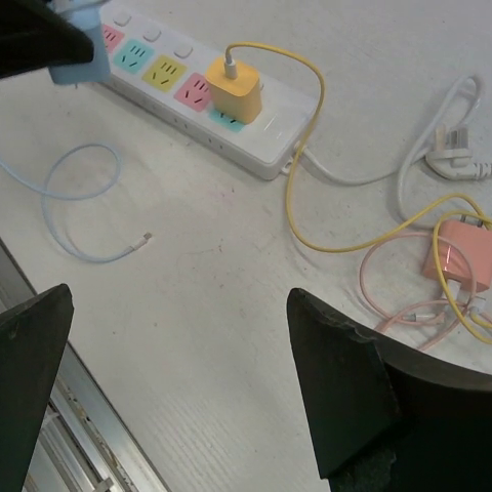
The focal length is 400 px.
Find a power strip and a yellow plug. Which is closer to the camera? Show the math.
Power strip: pixel (159, 66), depth ≈ 39.0 cm
Yellow plug: pixel (237, 96), depth ≈ 31.6 cm
Compare the depths: 31.6 < 39.0
Answer: yellow plug
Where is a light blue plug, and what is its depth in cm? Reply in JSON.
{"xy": [86, 17], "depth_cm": 24.7}
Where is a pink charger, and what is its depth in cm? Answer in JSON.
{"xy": [480, 243], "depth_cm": 29.3}
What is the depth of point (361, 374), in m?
0.086
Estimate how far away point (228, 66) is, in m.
0.308
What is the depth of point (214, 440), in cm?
31.3
